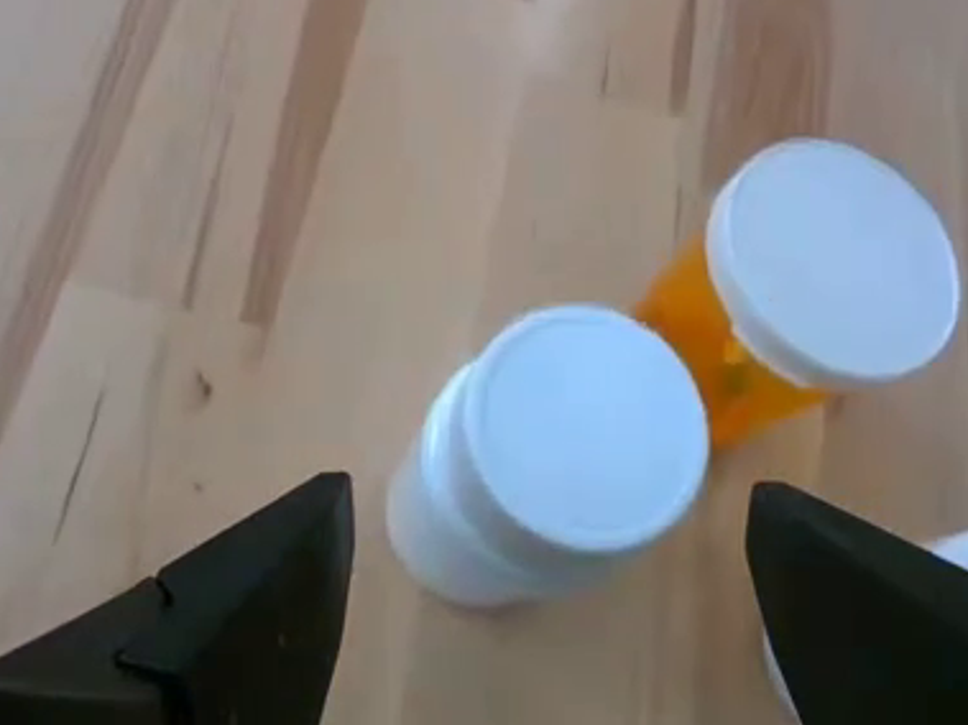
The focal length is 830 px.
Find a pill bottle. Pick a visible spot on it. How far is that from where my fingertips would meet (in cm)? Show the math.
Where the fingertips would meet: at (565, 523), depth: about 11.0 cm
Pill bottle: at (547, 478), depth: about 10.9 cm
Forward = object depth - fingertip depth = 10.9 - 11.0 = -0.1 cm
Right of the fingertips: about -0.2 cm
Down from the fingertips: about -0.6 cm
Straight-line distance = sqrt(forward^2 + right^2 + down^2) = sqrt((-0.1)^2 + (-0.2)^2 + (-0.6)^2) = 0.6 cm
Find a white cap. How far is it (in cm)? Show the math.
Position in the image: (826, 241)
Edge pixels: (776, 144), (888, 382)
Apparent span = sqrt((888 - 776)^2 + (382 - 144)^2) = 263 px
Actual span: about 4.5 cm
Distance from the camera = focal length * actual span / apparent span = 830 * 4.5 / 263 = 14.2 cm
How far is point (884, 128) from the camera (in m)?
0.24
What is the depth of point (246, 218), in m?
0.19
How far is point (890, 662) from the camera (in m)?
0.08
